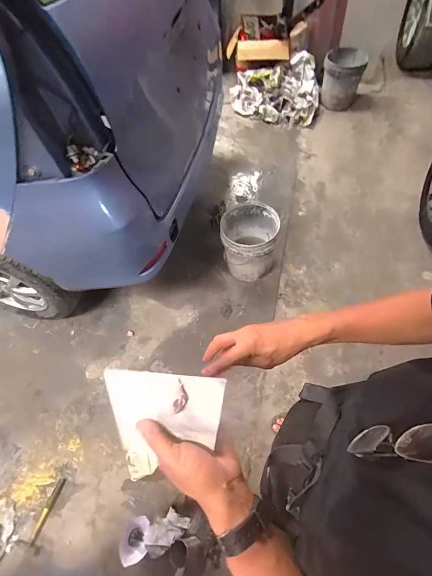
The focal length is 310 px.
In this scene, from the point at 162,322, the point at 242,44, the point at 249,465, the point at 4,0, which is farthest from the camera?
the point at 242,44

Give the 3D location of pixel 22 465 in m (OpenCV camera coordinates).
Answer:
(-0.880, 0.818, 1.377)

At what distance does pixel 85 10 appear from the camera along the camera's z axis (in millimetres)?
976

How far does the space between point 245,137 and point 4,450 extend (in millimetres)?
2596

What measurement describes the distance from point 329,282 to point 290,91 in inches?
60.82

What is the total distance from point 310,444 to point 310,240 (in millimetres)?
1733

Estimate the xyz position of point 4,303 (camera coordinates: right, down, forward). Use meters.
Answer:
(-1.104, 0.097, 1.672)

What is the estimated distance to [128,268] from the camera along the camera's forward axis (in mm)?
1253

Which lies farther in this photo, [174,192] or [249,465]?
[174,192]

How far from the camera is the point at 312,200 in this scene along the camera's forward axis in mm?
2151

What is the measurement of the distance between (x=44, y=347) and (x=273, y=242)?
1320mm

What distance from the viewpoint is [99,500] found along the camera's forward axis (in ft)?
3.973

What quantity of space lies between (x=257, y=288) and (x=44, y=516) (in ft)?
4.799

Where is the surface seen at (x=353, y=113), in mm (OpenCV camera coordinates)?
(1050, -1307, 2449)

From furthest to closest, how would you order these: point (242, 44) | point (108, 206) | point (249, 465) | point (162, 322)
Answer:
point (242, 44) > point (162, 322) > point (249, 465) > point (108, 206)

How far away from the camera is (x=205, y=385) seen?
334 millimetres

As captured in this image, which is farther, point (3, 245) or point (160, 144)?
point (160, 144)

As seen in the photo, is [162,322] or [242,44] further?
[242,44]

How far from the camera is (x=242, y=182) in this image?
7.300ft

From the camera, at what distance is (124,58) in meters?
1.123

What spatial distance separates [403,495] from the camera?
0.214 metres

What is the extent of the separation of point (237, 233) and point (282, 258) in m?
0.328

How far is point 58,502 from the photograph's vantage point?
4.169 feet
